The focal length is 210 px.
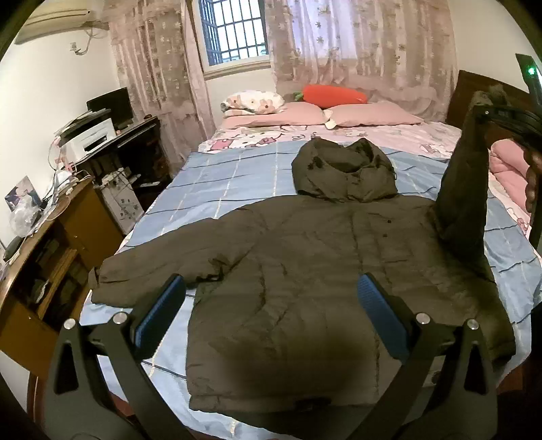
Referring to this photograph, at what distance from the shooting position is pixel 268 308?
31.1cm

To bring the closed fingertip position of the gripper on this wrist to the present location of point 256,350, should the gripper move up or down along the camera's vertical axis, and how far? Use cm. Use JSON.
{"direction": "down", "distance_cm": 15.0}

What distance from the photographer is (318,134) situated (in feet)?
3.365

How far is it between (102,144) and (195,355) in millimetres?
1457

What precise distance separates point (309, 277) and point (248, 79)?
1.582 metres

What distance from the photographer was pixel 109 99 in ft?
3.959

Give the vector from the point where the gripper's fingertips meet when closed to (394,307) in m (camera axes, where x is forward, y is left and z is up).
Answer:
(-0.056, -0.055, -0.007)

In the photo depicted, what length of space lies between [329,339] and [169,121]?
6.055ft

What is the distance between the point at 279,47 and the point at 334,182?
1302 millimetres

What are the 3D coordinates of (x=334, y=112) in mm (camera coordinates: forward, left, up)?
(1145, -391, 637)

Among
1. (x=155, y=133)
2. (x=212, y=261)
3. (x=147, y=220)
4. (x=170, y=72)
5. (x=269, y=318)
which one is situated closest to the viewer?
(x=269, y=318)

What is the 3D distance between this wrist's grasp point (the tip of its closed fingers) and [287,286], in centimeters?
23.7

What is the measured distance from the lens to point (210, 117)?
5.144ft

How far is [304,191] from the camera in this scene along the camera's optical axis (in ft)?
1.844

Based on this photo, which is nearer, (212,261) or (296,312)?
(296,312)

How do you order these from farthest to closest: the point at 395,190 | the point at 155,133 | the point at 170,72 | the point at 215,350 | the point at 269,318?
1. the point at 155,133
2. the point at 170,72
3. the point at 395,190
4. the point at 269,318
5. the point at 215,350

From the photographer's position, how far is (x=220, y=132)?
1.231 metres

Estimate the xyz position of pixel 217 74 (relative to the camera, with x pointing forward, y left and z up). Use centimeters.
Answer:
(137.2, 43.8, 114.5)

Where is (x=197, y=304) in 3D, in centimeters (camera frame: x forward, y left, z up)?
(32.7, 13.0, -15.6)

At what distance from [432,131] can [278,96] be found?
1.068 metres

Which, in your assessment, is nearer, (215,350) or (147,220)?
(215,350)

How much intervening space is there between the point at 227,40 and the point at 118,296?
2.507 metres

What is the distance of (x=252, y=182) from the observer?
2.251 feet

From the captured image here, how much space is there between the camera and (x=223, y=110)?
128.7cm

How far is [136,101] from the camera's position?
146.0 centimetres

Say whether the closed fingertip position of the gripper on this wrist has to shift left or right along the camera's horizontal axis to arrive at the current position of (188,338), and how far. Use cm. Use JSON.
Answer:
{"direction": "left", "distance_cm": 13.0}
